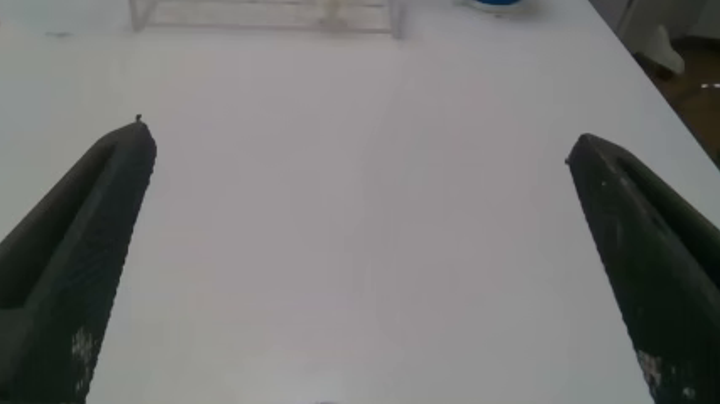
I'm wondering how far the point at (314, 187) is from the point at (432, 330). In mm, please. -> Around 115 mm, point to point.
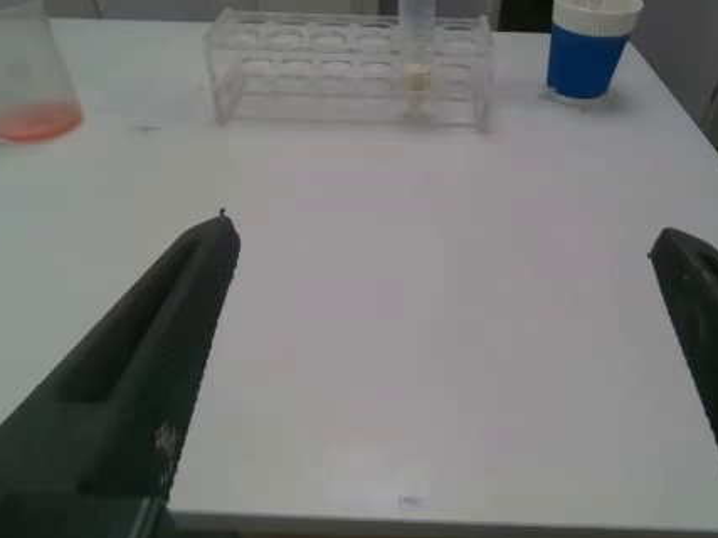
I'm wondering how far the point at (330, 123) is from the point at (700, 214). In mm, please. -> Around 306 mm, point to point.
